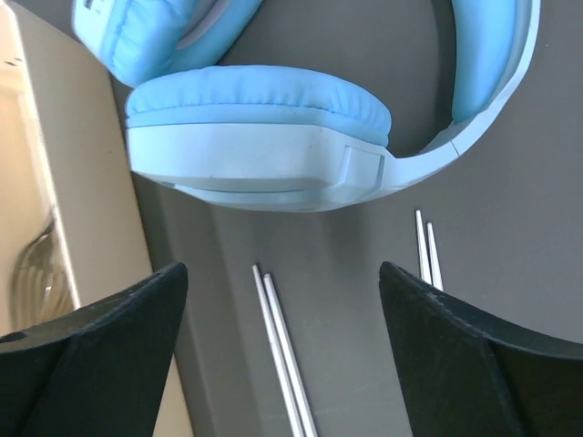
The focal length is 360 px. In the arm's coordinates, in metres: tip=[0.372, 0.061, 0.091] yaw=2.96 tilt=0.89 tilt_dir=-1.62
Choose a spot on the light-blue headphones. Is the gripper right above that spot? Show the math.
Light-blue headphones: pixel (250, 137)
Spot straight below the gripper: (303, 255)
Gap right in the picture ≈ -0.009 m
Gap up in the picture ≈ 0.051 m
Picture right, in the arm's axes = (cos(yaw), sin(yaw)) = (cos(2.96), sin(2.96)) = (-0.984, 0.181)
Picture up, in the arm's axes = (-sin(yaw), cos(yaw)) = (-0.181, -0.984)
Move = gap right * picture right + gap up * picture up = -0.009 * (-0.984, 0.181) + 0.051 * (-0.181, -0.984) = (0.000, -0.052) m
New position = tip + move = (0.372, 0.061) + (0.000, -0.052) = (0.372, 0.009) m
Distance to move = sqrt(0.000^2 + (-0.052)^2) = 0.052 m
Lined up (within 0.02 m)? 0.052 >= 0.02, so no
